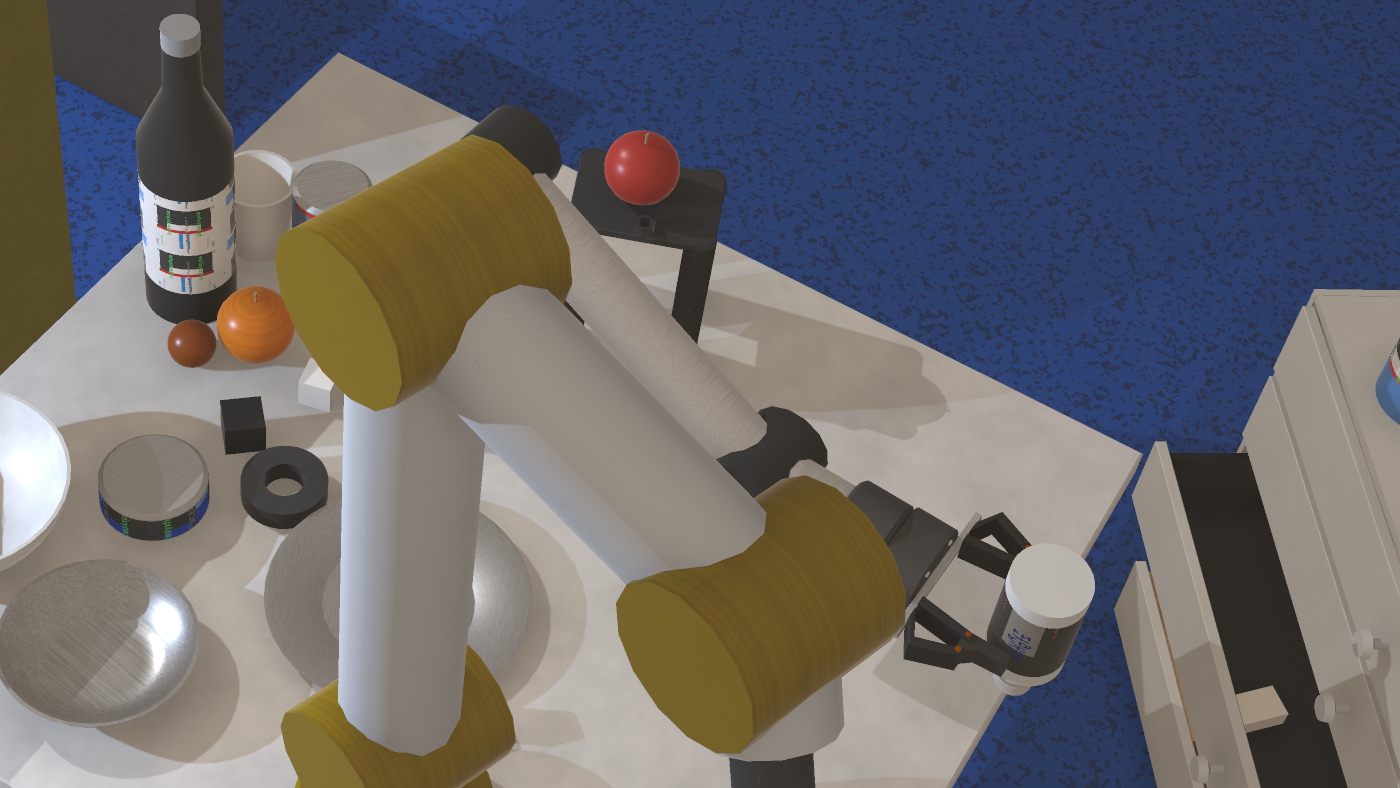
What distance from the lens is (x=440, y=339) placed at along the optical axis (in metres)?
1.300

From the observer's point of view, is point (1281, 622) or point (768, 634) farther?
point (1281, 622)

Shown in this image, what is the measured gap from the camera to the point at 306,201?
2015 mm

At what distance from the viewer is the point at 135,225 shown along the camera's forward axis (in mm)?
3001

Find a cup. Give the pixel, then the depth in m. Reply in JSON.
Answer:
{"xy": [262, 202], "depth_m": 2.139}

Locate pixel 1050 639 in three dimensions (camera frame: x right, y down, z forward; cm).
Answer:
(25.0, 17.5, 176.5)

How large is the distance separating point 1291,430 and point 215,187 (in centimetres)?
110.8

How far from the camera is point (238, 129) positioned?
10.255 feet

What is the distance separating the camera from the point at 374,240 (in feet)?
4.215

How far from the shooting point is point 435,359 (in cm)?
130.5

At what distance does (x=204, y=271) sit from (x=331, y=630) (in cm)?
33.5

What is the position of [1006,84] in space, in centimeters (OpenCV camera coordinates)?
(41.7, -42.1, 336.5)

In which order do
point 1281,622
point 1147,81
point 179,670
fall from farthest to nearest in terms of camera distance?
point 1147,81, point 1281,622, point 179,670

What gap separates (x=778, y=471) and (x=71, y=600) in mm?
544

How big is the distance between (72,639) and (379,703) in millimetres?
368

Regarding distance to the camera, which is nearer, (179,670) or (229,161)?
(179,670)

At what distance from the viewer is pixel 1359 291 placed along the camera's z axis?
95.43 inches

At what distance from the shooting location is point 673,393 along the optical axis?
6.052 feet
